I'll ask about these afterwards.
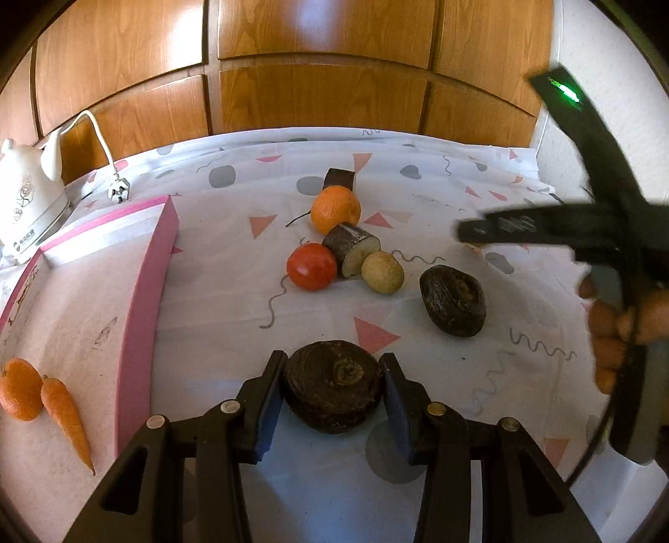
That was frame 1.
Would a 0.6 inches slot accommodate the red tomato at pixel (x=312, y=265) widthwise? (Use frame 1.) nope
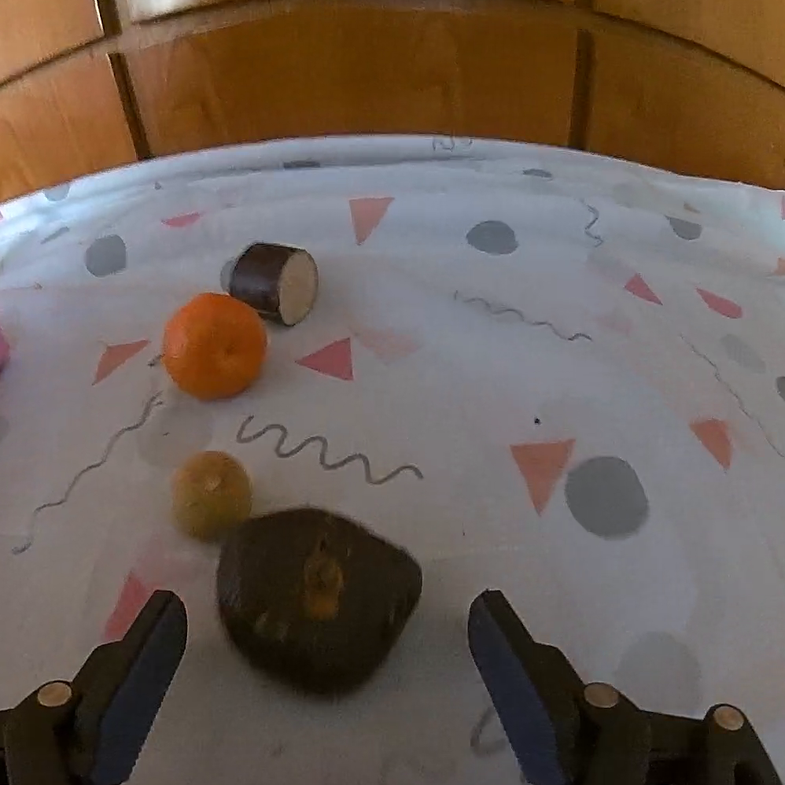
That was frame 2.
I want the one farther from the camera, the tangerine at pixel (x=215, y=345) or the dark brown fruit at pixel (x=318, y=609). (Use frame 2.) Given the tangerine at pixel (x=215, y=345) and the dark brown fruit at pixel (x=318, y=609), the farther one from the lens is the tangerine.
